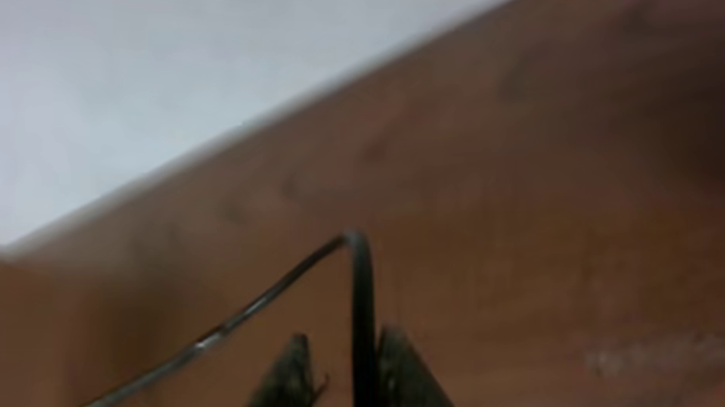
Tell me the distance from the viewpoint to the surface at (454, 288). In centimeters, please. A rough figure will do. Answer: 36
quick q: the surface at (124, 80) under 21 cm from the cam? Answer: no
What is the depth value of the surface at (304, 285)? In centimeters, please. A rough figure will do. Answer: 44
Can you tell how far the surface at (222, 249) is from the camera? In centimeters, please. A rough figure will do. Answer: 53
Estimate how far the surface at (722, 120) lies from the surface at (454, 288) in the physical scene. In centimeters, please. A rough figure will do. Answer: 20
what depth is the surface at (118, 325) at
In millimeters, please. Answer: 595
